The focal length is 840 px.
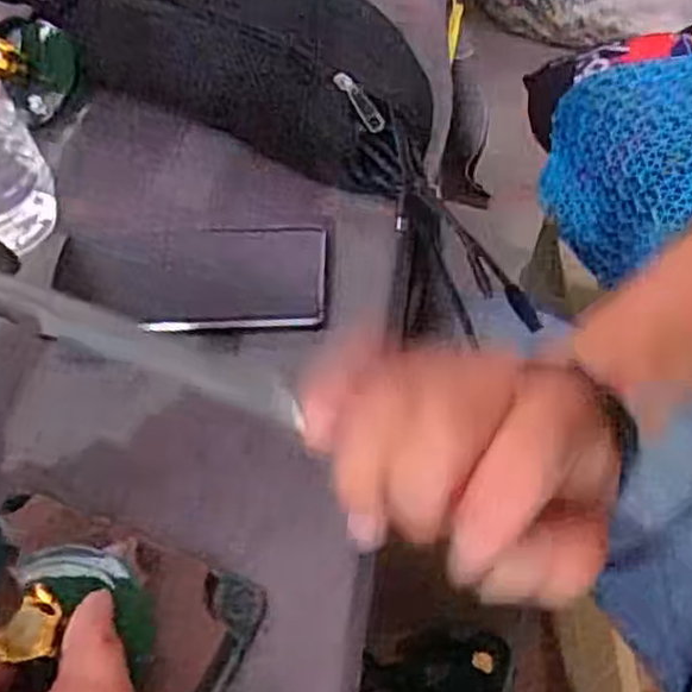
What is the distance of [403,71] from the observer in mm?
601

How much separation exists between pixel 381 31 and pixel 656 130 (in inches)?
15.40

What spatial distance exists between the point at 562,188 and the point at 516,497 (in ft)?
2.27

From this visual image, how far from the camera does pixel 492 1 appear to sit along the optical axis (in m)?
1.52

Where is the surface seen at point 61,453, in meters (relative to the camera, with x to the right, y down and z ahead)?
(-0.149, 0.054, 0.502)

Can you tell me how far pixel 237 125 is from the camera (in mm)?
614

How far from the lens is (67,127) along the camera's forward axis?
2.075 ft

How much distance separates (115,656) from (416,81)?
0.41 m

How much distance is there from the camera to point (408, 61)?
60.1 cm

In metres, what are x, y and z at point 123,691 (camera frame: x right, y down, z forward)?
(-0.078, 0.124, 0.347)

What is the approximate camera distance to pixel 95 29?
0.62 metres

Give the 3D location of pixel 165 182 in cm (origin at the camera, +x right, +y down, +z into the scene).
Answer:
(-11.9, -11.4, 59.1)

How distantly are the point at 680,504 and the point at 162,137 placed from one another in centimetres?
44.4

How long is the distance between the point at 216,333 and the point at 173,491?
9.1 cm

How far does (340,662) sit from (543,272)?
0.90 m

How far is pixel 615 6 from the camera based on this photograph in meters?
1.41

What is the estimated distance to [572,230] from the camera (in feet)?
2.91

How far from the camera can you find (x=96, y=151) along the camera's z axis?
60.9 cm
